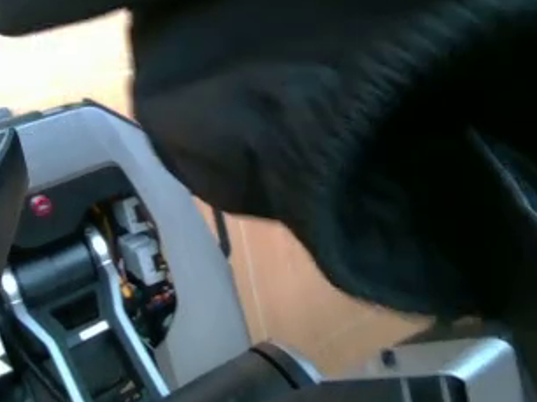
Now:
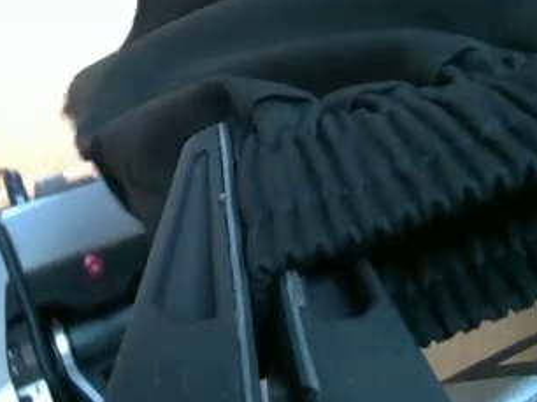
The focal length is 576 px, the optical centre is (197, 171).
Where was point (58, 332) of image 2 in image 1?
[5, 272]
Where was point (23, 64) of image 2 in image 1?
out of view
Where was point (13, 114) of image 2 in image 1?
out of view
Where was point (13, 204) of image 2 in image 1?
out of view
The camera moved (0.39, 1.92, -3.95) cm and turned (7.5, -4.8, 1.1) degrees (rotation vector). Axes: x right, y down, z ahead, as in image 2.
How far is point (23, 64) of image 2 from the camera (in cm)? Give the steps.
In image 1: out of view, so can't triangulate
Depth by eye ≈ 110.8 cm
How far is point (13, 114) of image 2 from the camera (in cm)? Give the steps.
In image 1: out of view, so can't triangulate
Depth by eye ≈ 110.1 cm
